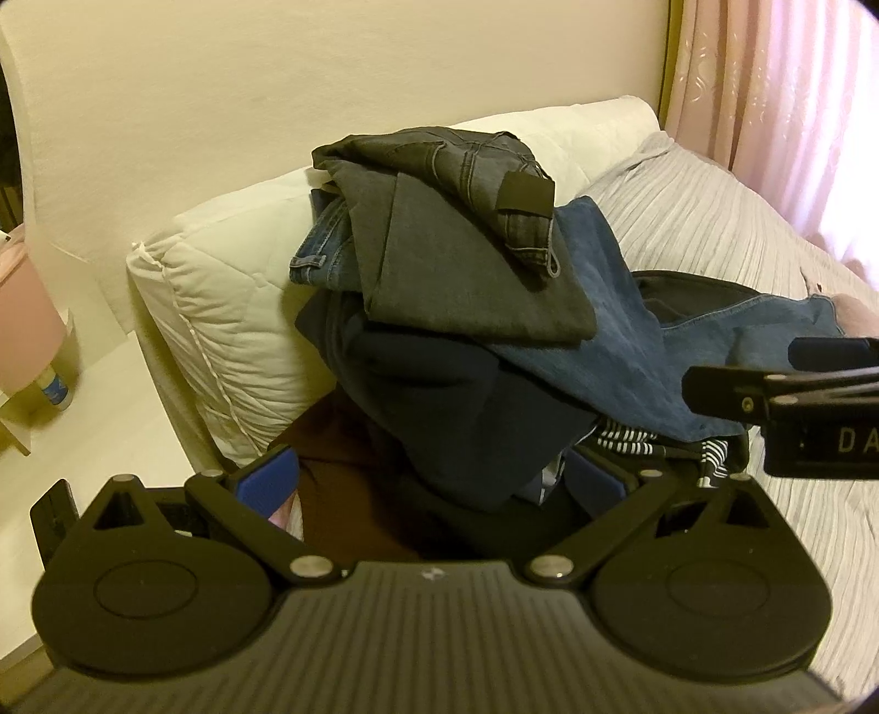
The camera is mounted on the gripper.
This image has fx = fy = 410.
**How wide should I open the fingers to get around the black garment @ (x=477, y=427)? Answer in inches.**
My estimate is 3.9 inches.

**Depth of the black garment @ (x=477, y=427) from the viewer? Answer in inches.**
Approximately 13.0 inches.

